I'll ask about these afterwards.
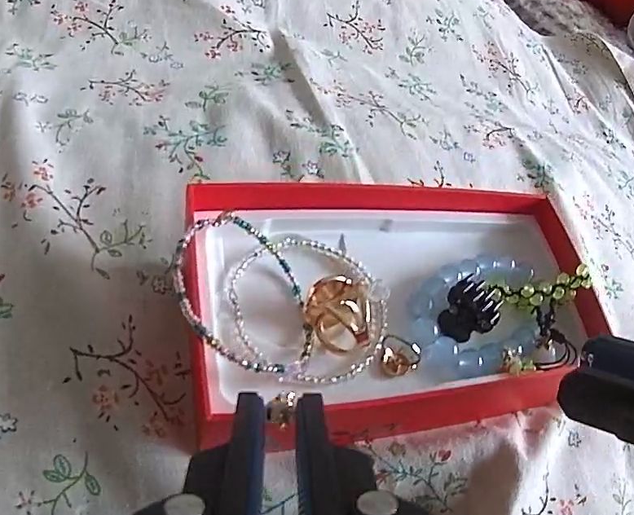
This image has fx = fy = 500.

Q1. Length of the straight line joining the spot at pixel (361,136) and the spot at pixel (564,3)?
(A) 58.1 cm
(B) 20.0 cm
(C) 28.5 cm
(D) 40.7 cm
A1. (A) 58.1 cm

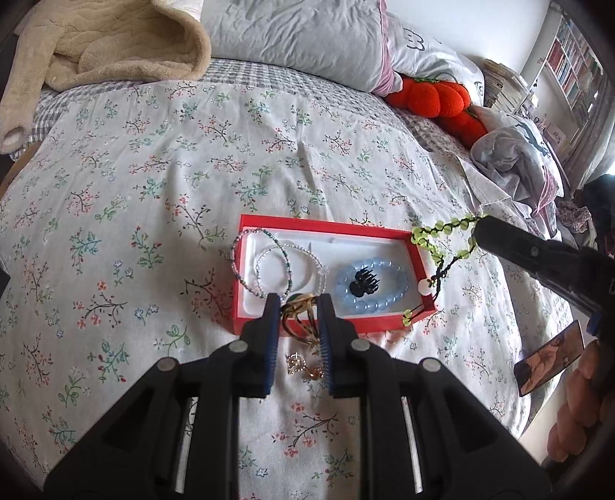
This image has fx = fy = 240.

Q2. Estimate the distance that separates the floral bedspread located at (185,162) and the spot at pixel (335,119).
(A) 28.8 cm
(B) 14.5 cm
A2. (A) 28.8 cm

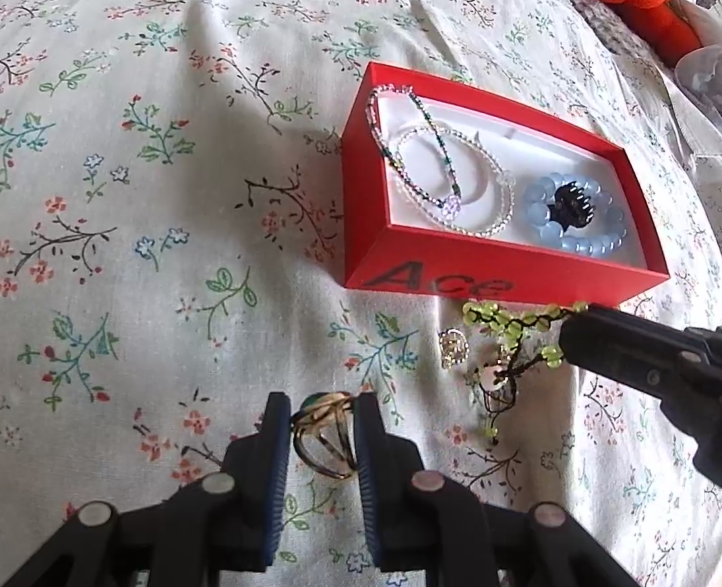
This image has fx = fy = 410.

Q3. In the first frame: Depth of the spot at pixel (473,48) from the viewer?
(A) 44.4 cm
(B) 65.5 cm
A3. (A) 44.4 cm

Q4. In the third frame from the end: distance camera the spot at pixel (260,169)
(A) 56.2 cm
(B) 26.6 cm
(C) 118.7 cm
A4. (B) 26.6 cm

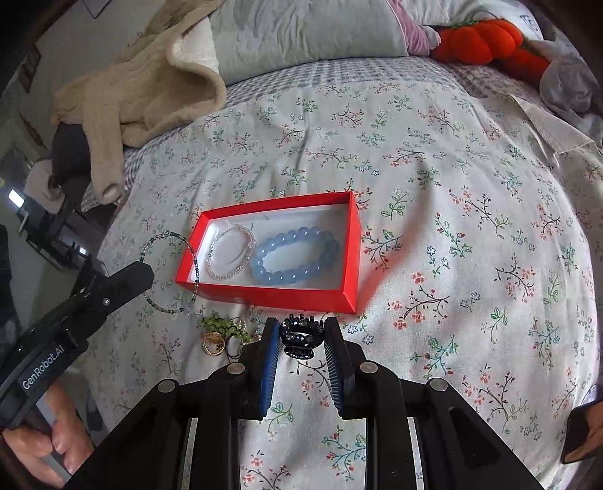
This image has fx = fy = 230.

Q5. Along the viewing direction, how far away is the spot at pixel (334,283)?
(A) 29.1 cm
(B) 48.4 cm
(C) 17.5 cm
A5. (C) 17.5 cm

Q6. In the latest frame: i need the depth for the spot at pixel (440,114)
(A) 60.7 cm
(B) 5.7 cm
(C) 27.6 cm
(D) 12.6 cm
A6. (C) 27.6 cm

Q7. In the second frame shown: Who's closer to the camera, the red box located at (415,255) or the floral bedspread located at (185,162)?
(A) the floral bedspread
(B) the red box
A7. (B) the red box

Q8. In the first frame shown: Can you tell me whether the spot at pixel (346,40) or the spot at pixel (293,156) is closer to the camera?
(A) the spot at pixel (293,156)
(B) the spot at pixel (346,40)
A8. (A) the spot at pixel (293,156)

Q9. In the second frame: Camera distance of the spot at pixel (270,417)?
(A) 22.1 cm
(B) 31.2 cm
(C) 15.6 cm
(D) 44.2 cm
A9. (C) 15.6 cm

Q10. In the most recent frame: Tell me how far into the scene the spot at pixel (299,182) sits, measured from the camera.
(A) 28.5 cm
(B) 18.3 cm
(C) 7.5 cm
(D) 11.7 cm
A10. (A) 28.5 cm

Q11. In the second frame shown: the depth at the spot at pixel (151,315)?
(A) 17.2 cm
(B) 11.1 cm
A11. (A) 17.2 cm

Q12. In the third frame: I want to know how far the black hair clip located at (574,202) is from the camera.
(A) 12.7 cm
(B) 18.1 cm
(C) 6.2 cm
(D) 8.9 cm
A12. (B) 18.1 cm

